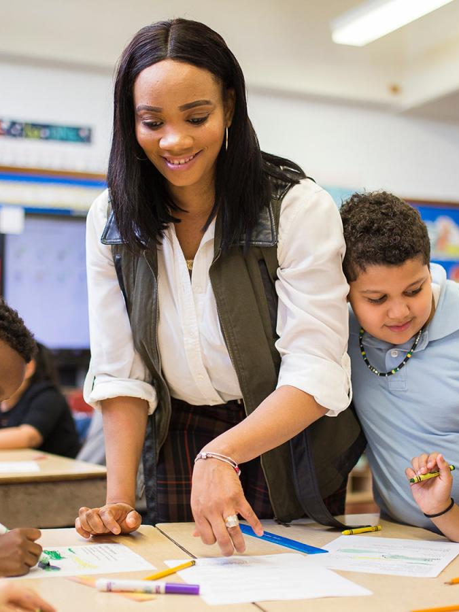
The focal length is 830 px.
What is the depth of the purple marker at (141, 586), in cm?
112.7
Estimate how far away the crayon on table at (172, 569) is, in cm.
121.5
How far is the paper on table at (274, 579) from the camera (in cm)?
118.8
